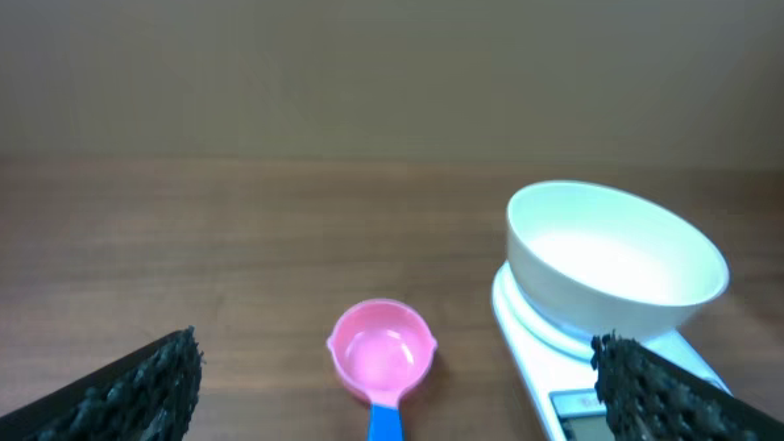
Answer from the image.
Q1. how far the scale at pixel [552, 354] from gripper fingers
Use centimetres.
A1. 27.8 centimetres in a straight line.

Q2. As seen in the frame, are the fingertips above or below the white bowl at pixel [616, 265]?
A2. The fingertips appear below the white bowl at pixel [616, 265] in the frame.

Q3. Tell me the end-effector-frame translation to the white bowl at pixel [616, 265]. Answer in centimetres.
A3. It's 20.0 centimetres to the right, 16.0 centimetres down and 27.4 centimetres forward in the gripper's frame.

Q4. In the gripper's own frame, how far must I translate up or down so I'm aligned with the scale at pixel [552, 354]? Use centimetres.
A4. The up/down offset of the scale at pixel [552, 354] from the tool axis, in the end effector's frame, is 18.0 centimetres down.

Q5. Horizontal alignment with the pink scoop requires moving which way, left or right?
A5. From what I can see, left.

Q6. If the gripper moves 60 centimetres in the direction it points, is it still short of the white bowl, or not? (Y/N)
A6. N

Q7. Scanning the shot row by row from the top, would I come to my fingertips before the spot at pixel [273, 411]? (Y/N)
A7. Y.

